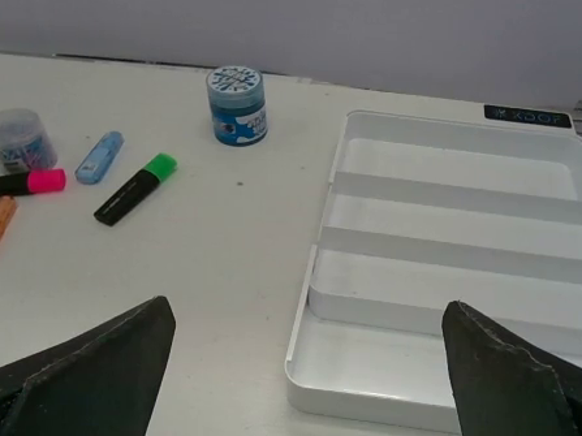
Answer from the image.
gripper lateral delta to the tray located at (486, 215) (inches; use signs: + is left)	-6.6
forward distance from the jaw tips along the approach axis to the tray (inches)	11.3
